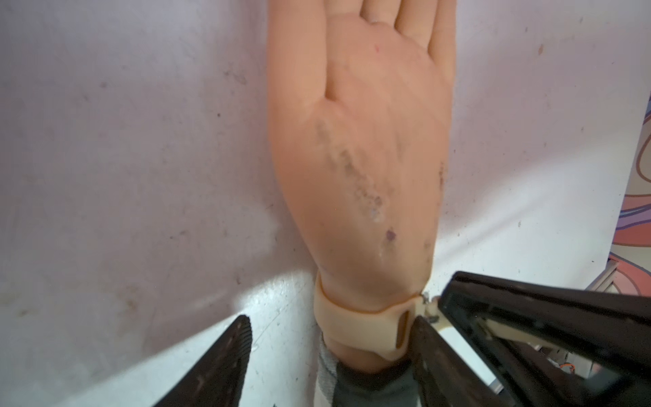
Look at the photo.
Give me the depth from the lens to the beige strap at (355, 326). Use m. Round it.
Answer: 0.09m
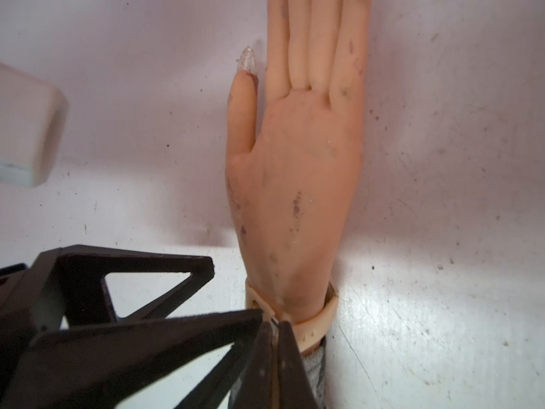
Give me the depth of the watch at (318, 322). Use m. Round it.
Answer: 0.12m
